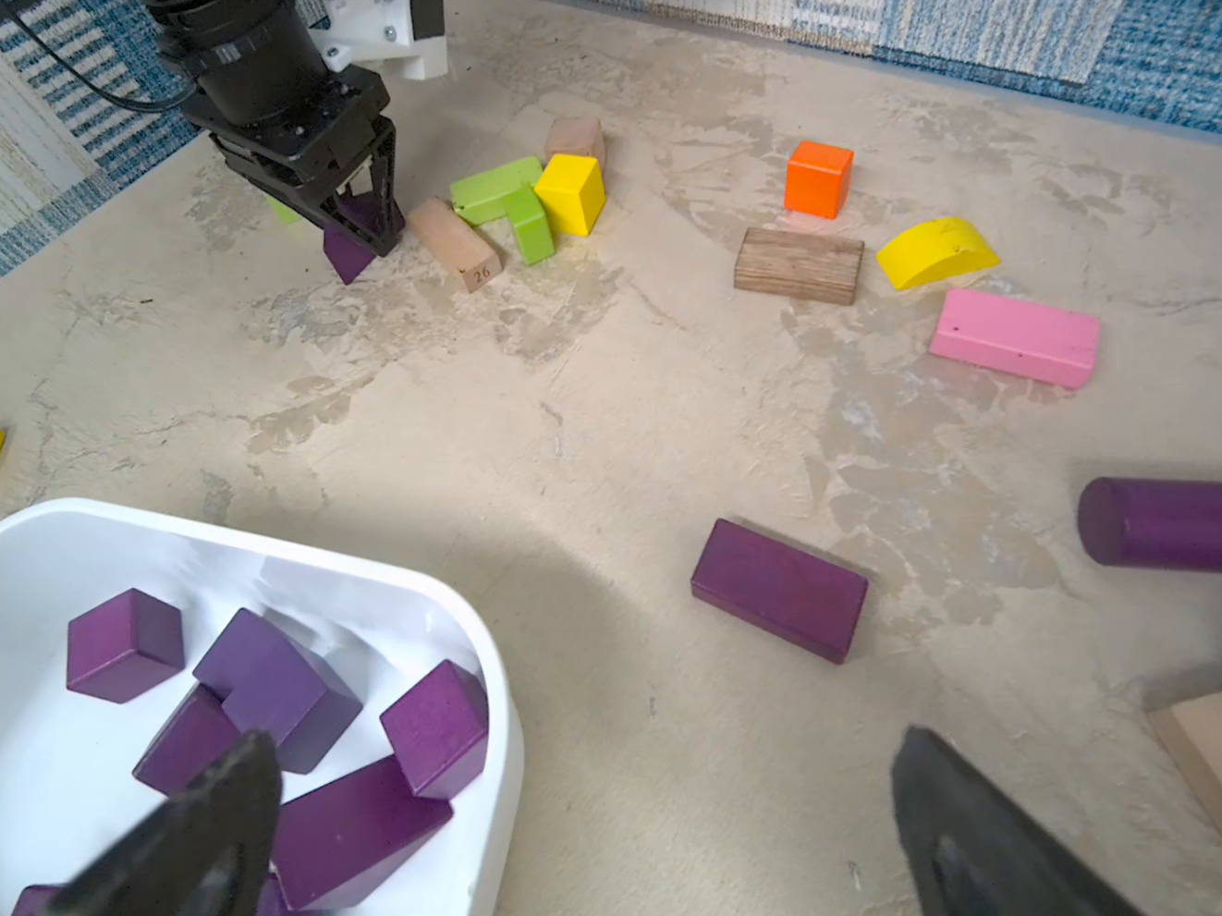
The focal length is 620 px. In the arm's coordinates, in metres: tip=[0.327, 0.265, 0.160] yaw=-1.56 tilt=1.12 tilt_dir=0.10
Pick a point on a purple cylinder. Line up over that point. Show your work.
Purple cylinder: pixel (1209, 526)
Where the gripper would land: (664, 862)
Gap right in the picture ≈ 0.189 m
Gap up in the picture ≈ 0.085 m
Picture right, in the arm's axes = (cos(yaw), sin(yaw)) = (cos(-1.56), sin(-1.56)) = (0.011, -1.000)
Picture up, in the arm's axes = (-sin(yaw), cos(yaw)) = (1.000, 0.011)
Move = gap right × picture right + gap up × picture up = 0.189 × (0.011, -1.000) + 0.085 × (1.000, 0.011) = (0.087, -0.188) m
Target = tip + move = (0.327, 0.265) + (0.087, -0.188) = (0.414, 0.077) m
Length of the move = √(0.087² + (-0.188)²) = 0.207 m
Lined up to begin with (within 0.02 m)? 0.207 ≥ 0.02, so no
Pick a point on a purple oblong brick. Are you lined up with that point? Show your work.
Purple oblong brick: pixel (778, 589)
Where the gripper would land: (664, 862)
Gap right in the picture ≈ 0.049 m
Gap up in the picture ≈ 0.078 m
Picture right, in the arm's axes = (cos(yaw), sin(yaw)) = (cos(-1.56), sin(-1.56)) = (0.011, -1.000)
Picture up, in the arm's axes = (-sin(yaw), cos(yaw)) = (1.000, 0.011)
Move = gap right × picture right + gap up × picture up = 0.049 × (0.011, -1.000) + 0.078 × (1.000, 0.011) = (0.079, -0.048) m
Target = tip + move = (0.327, 0.265) + (0.079, -0.048) = (0.406, 0.217) m
Length of the move = √(0.079² + (-0.048)²) = 0.092 m
Lined up (within 0.02 m)? 0.092 ≥ 0.02, so no
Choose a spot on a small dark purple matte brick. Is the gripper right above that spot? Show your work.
Small dark purple matte brick: pixel (348, 255)
Where the gripper would land: (664, 862)
Gap right in the picture ≈ -0.174 m
Gap up in the picture ≈ 0.288 m
Picture right, in the arm's axes = (cos(yaw), sin(yaw)) = (cos(-1.56), sin(-1.56)) = (0.011, -1.000)
Picture up, in the arm's axes = (-sin(yaw), cos(yaw)) = (1.000, 0.011)
Move = gap right × picture right + gap up × picture up = -0.174 × (0.011, -1.000) + 0.288 × (1.000, 0.011) = (0.286, 0.177) m
Target = tip + move = (0.327, 0.265) + (0.286, 0.177) = (0.613, 0.442) m
Length of the move = √(0.286² + 0.177²) = 0.336 m
Lined up (within 0.02 m)? 0.336 ≥ 0.02, so no
